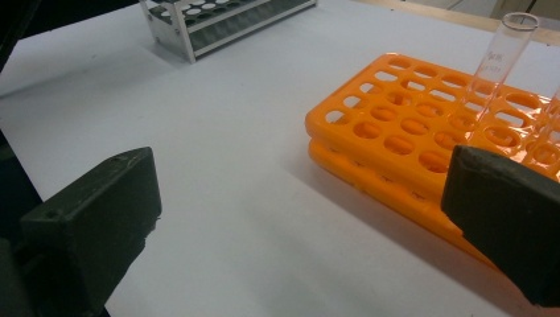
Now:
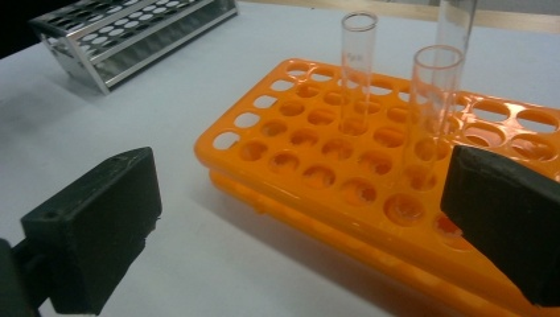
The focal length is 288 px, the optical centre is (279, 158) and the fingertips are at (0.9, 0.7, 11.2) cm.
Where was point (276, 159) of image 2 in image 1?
[389, 140]
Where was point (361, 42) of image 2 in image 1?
[514, 41]
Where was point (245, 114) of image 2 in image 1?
[352, 96]
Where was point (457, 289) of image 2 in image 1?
out of view
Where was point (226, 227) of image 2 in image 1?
[320, 198]
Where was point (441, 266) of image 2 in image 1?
out of view
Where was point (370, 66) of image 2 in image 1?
[510, 66]
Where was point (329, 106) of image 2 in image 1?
[436, 101]
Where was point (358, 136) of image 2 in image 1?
[470, 132]
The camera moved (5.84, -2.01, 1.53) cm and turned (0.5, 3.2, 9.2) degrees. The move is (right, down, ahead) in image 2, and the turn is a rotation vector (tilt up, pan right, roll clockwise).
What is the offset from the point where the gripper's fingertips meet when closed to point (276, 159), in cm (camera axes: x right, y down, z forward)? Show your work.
Same point in image 1: (389, 140)
Lens distortion: small
With the camera's turn undone = (389, 140) rotated by (-0.5, -3.2, -9.2) degrees = (367, 127)
Parallax in x = 367 − 276 = 91 px
Pixels from centre = 367 − 279 = 88 px
Depth = (focal length × move right − pixels from centre × move ahead) ÷ parallax = (288 × 5.84 − 88 × 1.53) ÷ 91 = (1681.92 − 134.64) ÷ 91 = 1547.28 ÷ 91 = 17.0 cm
Right of the camera = (x − centre x) × depth ÷ focal length = (276 − 279) × 17.0 ÷ 288 = -0.2 cm
Down from the camera = (y − centre y) × depth ÷ focal length = (159 − 158) × 17.0 ÷ 288 = 0.1 cm
From the fingertips = (right, down, depth) − fingertips = (-0.2, 0.1, 17.0) − (0.9, 0.7, 11.2) = (-1.1, -0.6, 5.8) cm
Would the fingertips close on that exact spot? no
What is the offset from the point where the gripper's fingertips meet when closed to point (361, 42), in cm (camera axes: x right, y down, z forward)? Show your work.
Same point in image 1: (514, 41)
Lens distortion: small
With the camera's turn undone = (514, 41) rotated by (-0.5, -3.2, -9.2) degrees = (467, 15)
Parallax in x = 467 − 361 = 106 px
Pixels from centre = 467 − 279 = 188 px
Depth = (focal length × move right − pixels from centre × move ahead) ÷ parallax = (288 × 5.84 − 188 × 1.53) ÷ 106 = (1681.92 − 287.64) ÷ 106 = 1394.28 ÷ 106 = 13.2 cm
Right of the camera = (x − centre x) × depth ÷ focal length = (361 − 279) × 13.2 ÷ 288 = 3.8 cm
Down from the camera = (y − centre y) × depth ÷ focal length = (42 − 158) × 13.2 ÷ 288 = -5.3 cm
From the fingertips = (right, down, depth) − fingertips = (3.8, -5.3, 13.2) − (0.9, 0.7, 11.2) = (2.9, -6.0, 2.0) cm
Would the fingertips close on that exact spot? no
